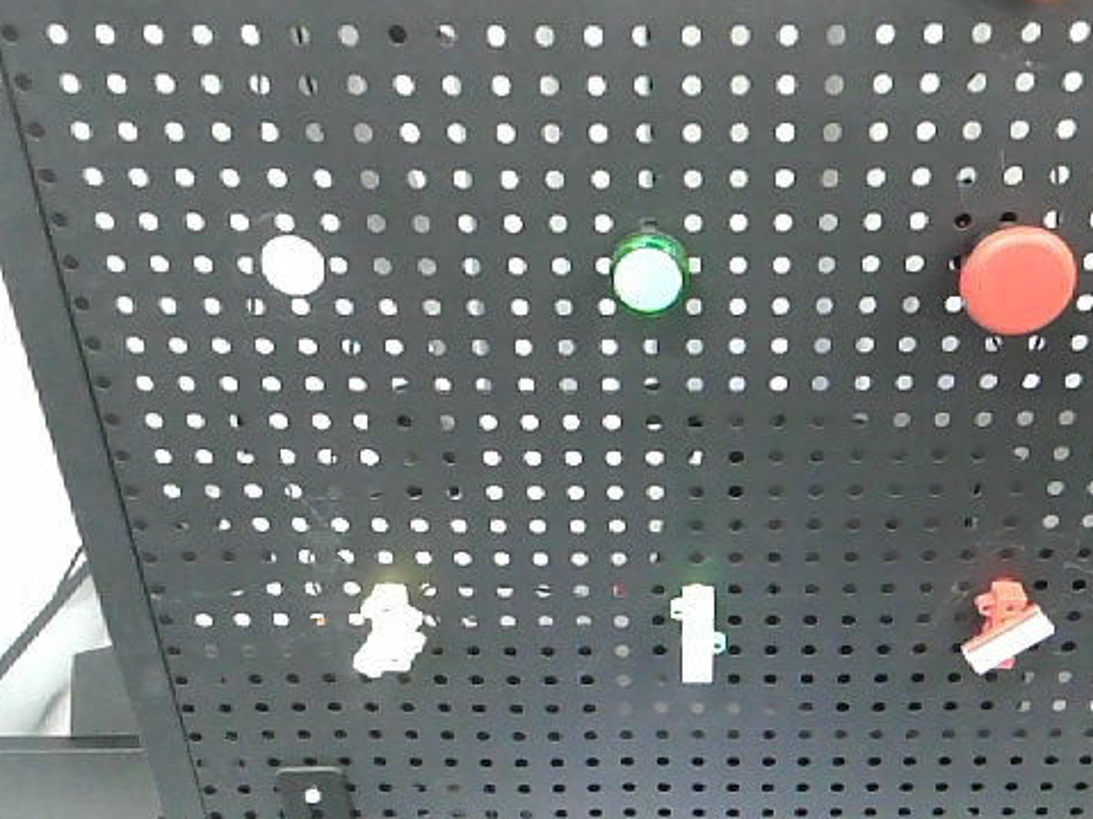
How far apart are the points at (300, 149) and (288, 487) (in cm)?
13.6
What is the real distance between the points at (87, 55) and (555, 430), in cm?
20.0
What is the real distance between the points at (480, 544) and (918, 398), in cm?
18.4
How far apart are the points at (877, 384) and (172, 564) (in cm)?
29.7
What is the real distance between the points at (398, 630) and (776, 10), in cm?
28.0
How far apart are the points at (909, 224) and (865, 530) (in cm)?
12.6
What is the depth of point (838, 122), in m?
0.379
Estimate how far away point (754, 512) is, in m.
0.448
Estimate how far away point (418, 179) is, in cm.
38.6
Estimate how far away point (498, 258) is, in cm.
39.8
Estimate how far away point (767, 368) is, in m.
0.419
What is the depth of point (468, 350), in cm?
41.4
